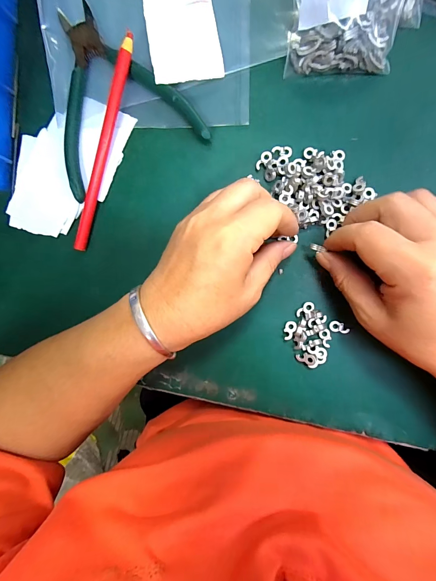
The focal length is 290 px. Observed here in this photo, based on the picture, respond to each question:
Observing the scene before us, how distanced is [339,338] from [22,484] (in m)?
0.24

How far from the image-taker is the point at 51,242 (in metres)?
0.24

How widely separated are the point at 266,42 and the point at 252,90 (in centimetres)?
3.7

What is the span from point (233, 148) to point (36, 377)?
219 millimetres

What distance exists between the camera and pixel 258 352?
236 mm

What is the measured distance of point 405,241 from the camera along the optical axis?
0.527ft

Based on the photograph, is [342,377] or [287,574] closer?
[287,574]

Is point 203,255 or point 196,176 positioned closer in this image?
point 203,255

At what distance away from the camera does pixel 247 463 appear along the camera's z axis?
6.99 inches

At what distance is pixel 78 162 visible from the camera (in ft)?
0.77

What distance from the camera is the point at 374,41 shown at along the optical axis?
203mm

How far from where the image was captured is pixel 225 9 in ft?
0.73

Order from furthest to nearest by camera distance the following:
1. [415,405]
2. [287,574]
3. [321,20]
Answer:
1. [415,405]
2. [321,20]
3. [287,574]

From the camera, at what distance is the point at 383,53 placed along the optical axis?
208mm

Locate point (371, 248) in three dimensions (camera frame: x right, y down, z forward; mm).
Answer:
(89, -24, 166)

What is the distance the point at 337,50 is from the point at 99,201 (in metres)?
0.21

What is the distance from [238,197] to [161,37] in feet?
0.51

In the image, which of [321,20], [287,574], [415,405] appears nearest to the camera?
[287,574]

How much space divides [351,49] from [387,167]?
8.7cm

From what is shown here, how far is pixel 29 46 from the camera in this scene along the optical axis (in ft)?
0.77

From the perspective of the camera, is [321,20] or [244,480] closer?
[244,480]

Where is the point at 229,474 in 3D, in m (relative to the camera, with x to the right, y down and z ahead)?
(0.007, 0.110, 0.171)

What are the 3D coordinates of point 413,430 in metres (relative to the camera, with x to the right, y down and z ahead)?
(0.156, 0.112, 0.229)
